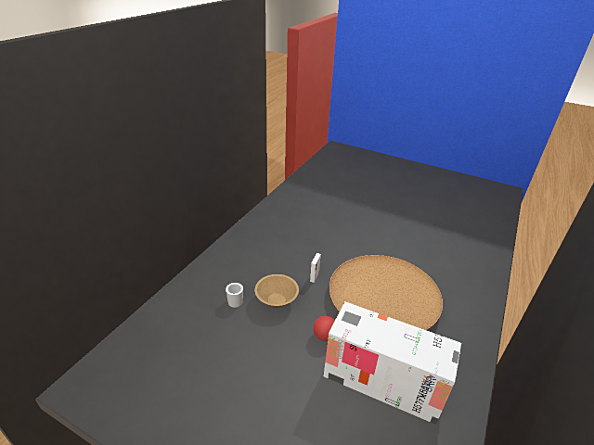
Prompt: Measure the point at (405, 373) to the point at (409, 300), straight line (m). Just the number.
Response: 0.24

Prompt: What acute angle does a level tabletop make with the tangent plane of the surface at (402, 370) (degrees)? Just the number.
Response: 90

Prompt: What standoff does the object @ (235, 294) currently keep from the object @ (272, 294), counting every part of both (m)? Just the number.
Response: 0.02

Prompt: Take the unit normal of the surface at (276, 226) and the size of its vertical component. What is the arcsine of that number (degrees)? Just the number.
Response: 90

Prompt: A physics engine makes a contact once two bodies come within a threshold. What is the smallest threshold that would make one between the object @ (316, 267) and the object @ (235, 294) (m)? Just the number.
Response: 0.14

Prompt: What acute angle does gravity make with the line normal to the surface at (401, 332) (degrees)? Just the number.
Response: 0

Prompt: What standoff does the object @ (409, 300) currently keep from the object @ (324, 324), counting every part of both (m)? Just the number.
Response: 0.02

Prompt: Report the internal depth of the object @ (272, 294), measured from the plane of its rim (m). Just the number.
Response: 0.03

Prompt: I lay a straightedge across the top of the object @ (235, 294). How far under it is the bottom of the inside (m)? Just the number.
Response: 0.03

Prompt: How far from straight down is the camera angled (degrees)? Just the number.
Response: 54

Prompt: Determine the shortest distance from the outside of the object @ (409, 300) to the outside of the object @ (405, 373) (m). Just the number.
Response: 0.03

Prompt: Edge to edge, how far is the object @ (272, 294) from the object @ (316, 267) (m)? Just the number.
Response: 0.04

